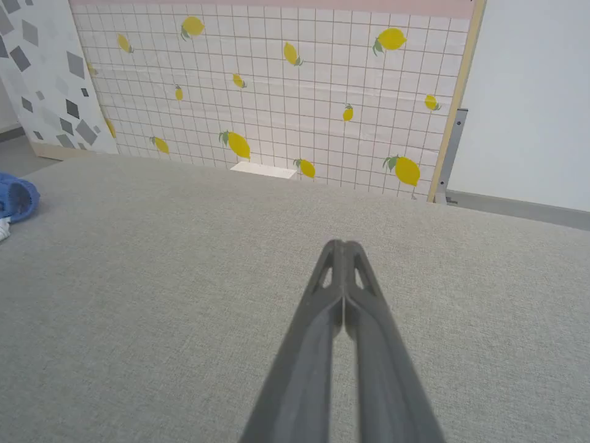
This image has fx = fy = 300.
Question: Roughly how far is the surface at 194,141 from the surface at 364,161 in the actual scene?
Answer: 0.631 metres

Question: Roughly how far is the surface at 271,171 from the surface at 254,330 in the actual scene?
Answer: 0.838 metres

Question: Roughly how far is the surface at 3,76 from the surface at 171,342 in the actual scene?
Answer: 1.685 metres

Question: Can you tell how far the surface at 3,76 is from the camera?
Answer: 1.331 metres

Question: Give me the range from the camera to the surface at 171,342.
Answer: 0.263 metres

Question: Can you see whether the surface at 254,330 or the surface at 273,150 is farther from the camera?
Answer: the surface at 273,150

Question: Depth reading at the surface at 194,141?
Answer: 1.158 metres

